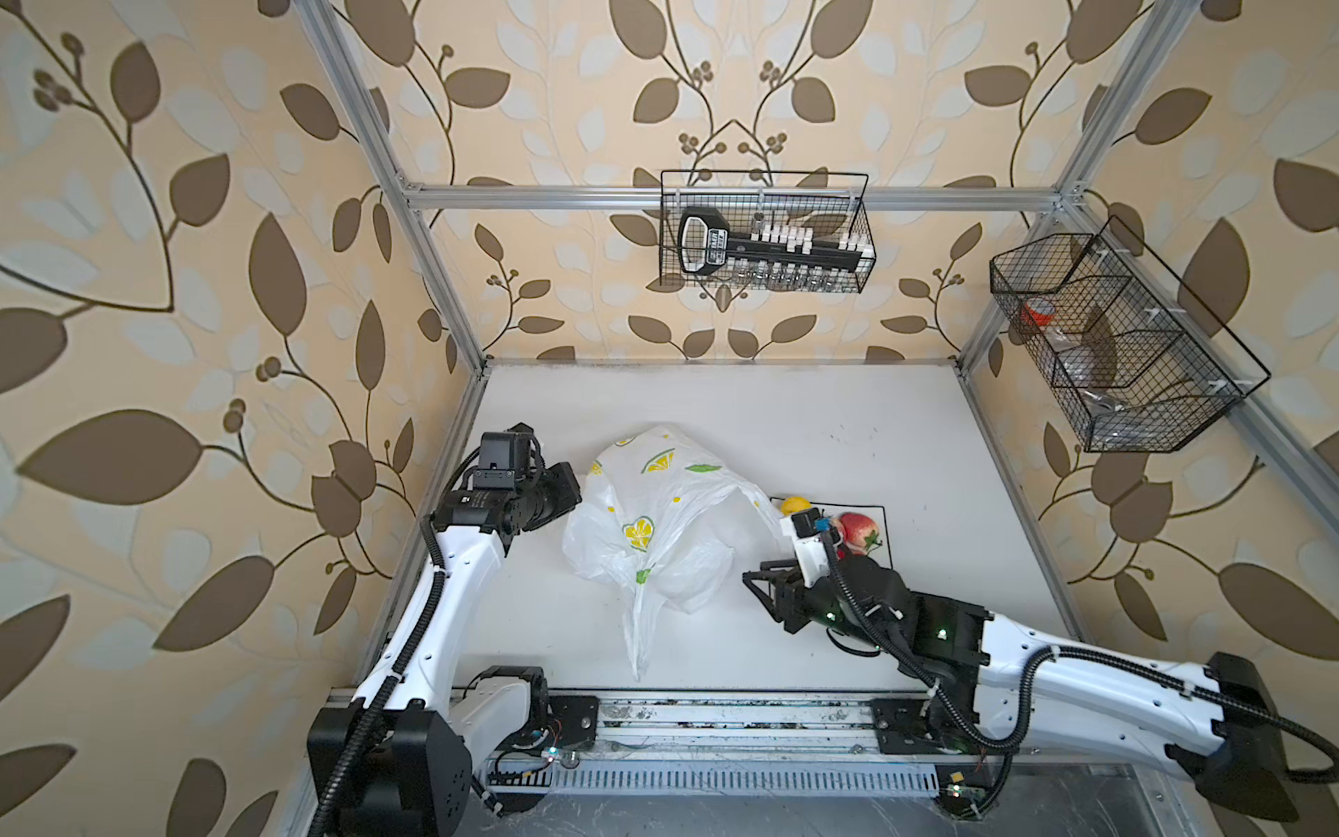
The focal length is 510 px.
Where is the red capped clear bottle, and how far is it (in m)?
(1038, 312), 0.895 m
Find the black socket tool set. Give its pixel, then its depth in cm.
(706, 246), 86.4 cm
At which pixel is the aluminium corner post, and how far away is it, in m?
(986, 331), 1.171 m
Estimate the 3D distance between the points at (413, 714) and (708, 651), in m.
0.537
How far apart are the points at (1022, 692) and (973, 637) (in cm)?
5.9
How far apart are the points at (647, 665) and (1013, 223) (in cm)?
102.5
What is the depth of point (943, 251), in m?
1.035
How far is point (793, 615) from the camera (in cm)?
62.7
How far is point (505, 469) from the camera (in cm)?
61.4
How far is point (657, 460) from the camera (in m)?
0.903
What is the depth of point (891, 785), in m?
0.710
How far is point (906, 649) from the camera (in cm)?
54.3
